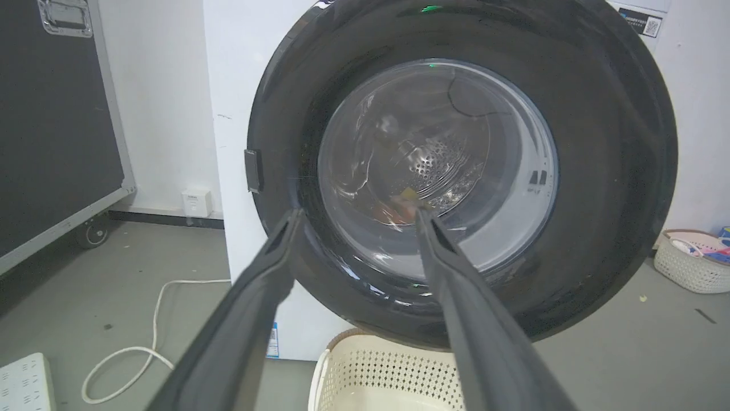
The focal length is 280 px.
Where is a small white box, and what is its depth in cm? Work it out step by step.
Location: (197, 204)
Edge pixels: (196, 186), (196, 217)
Span in the image = 217 − 186 = 31 px
Physical span ≈ 12.4 cm
Distance from the camera = focal length × physical span ÷ span in the image = 280 × 12.4 ÷ 31 = 112.0 cm
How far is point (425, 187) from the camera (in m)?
0.481
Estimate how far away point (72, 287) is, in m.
0.781
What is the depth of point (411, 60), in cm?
36.2
